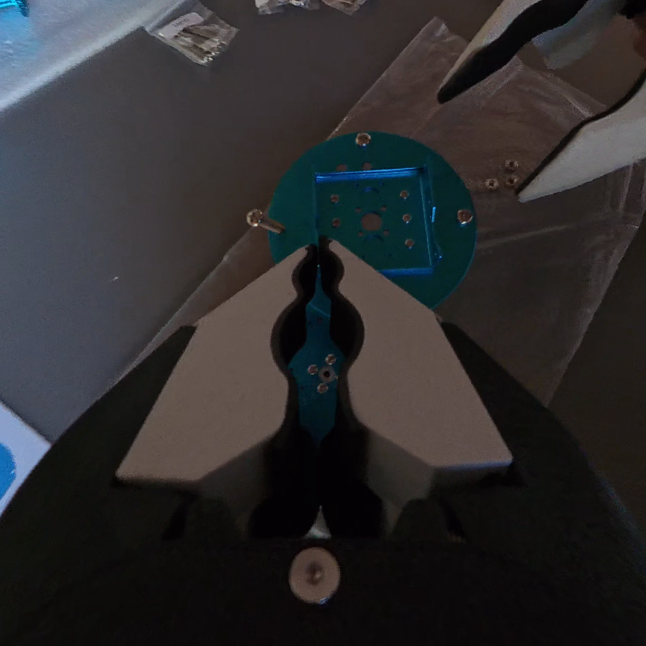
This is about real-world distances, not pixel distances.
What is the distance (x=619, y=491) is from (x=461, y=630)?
0.195 meters

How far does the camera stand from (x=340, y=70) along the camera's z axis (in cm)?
25.2

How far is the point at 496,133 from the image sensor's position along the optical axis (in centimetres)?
24.1

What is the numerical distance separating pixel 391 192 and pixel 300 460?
124mm

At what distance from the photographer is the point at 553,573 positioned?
5.6cm

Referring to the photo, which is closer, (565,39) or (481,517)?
(481,517)

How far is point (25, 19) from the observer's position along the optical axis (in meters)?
0.255

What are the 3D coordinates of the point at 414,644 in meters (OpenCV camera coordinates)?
(0.010, 0.034, 0.048)

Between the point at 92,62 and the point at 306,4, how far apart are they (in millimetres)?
146

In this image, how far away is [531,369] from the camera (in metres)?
0.209

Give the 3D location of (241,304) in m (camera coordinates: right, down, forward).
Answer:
(-0.020, -0.005, 0.102)

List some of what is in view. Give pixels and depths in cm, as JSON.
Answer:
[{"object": "plastic sheet", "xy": [536, 273], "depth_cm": 22.1}, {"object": "blue metal disc", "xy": [370, 219], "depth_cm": 15.9}]

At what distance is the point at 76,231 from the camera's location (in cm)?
22.5

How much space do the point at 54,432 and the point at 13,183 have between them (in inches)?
5.64

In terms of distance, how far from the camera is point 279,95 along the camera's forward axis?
0.247 m

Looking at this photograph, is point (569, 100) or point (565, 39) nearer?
point (565, 39)

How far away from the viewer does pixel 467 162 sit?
0.236 meters
